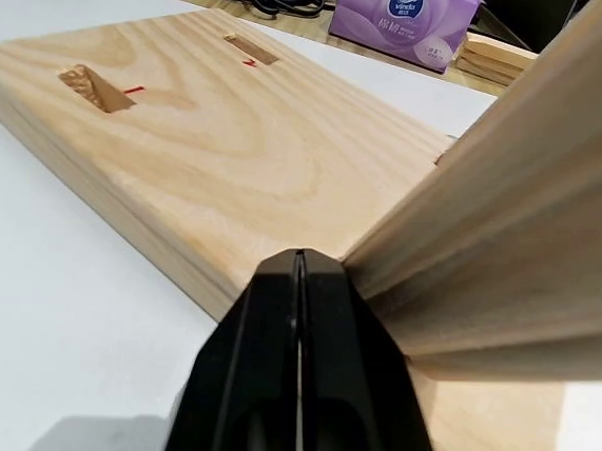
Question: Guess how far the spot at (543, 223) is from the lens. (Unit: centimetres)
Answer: 5.1 centimetres.

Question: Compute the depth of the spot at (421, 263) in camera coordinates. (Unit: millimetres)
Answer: 72 millimetres.

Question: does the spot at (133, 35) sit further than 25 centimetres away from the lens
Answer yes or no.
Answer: No.

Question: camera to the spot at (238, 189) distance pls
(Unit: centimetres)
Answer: 11.9 centimetres.

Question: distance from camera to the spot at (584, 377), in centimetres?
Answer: 6.4 centimetres.

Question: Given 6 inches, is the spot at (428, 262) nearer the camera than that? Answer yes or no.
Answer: Yes.

